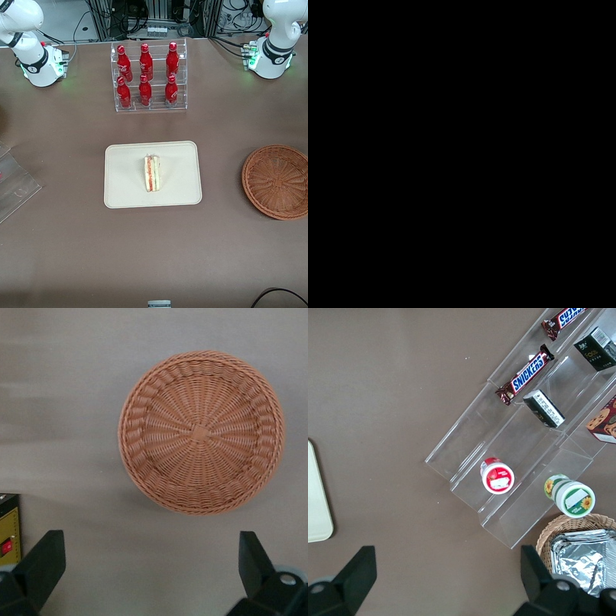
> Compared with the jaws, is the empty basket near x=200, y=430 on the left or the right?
right
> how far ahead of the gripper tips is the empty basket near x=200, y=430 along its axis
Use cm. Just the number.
40.4
